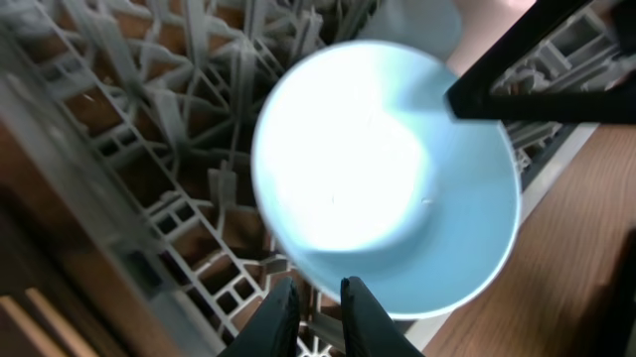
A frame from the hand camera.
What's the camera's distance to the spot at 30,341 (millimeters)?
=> ~188 mm
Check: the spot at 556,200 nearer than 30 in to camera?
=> Yep
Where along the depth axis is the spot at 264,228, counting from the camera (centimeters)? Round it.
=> ~24 cm
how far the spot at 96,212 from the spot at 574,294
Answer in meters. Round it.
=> ~0.40 m
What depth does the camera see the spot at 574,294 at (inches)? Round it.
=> ~12 in
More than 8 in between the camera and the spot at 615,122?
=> Nope
